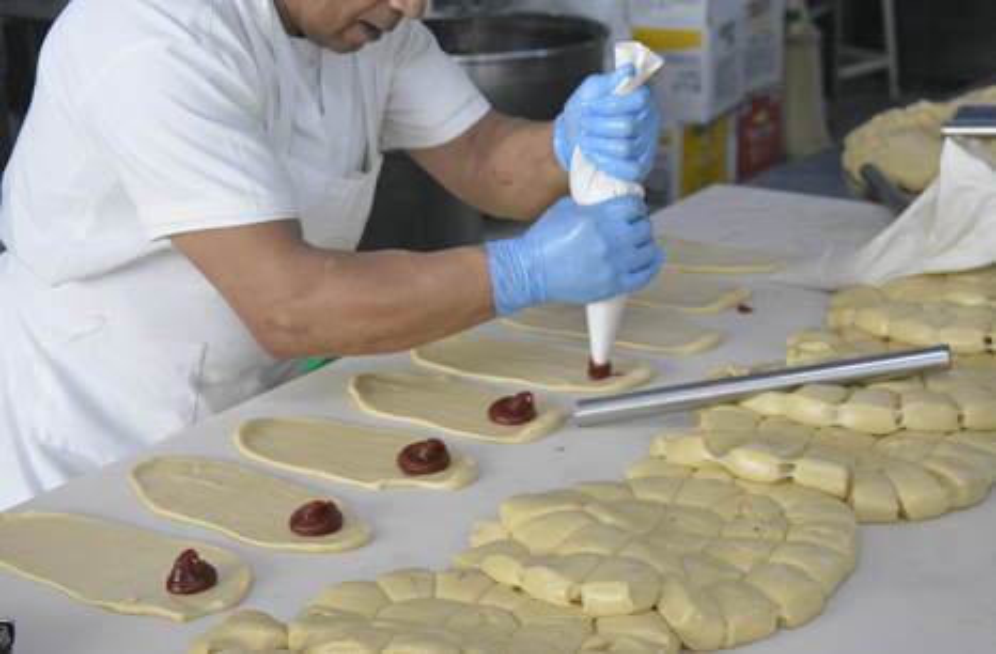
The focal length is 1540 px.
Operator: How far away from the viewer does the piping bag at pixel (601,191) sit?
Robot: About 1.58 metres.
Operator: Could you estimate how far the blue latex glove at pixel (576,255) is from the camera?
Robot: About 1.53 metres.
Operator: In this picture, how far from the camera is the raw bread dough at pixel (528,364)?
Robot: About 1.70 metres.
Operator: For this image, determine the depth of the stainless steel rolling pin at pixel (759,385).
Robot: About 1.53 metres.
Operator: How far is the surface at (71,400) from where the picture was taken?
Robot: About 1.70 metres.
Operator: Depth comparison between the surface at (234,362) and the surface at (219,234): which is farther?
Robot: The surface at (234,362).
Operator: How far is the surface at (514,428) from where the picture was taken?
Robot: About 1.54 metres.
